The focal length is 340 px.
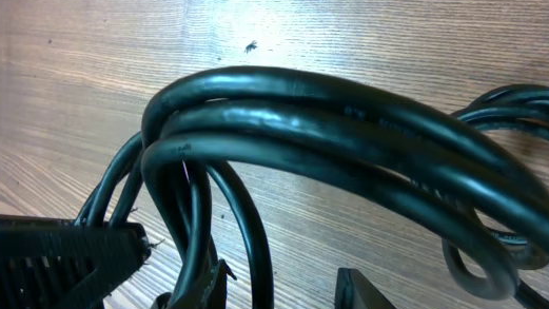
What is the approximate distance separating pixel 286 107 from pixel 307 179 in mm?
201

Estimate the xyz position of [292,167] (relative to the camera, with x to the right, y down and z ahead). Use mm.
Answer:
(3, 2, 64)

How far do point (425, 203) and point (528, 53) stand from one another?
0.179 metres

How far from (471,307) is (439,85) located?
0.139 metres

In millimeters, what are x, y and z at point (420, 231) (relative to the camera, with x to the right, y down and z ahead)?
(96, 50, 219)

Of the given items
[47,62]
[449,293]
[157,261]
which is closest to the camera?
[449,293]

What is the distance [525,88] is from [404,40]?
0.076 metres

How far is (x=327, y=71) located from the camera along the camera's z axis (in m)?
0.249

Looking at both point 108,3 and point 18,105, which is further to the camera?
point 18,105

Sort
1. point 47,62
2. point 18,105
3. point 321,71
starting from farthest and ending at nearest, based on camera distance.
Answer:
point 18,105 → point 47,62 → point 321,71

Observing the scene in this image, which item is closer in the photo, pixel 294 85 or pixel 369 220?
pixel 294 85

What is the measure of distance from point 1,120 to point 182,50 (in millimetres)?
405

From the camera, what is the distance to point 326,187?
25.4 centimetres

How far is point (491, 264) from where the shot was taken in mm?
68

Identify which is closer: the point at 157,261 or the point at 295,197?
the point at 295,197

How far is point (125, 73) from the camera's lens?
0.373 m

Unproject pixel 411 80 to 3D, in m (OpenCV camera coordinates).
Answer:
(0.089, -0.048, 0.218)

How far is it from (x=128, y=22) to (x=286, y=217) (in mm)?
269

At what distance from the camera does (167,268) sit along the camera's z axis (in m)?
0.354

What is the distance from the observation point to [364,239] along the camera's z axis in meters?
0.240

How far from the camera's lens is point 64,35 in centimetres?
43.5

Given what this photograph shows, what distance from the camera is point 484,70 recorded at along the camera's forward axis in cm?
19.6

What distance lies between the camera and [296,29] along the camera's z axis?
0.856ft
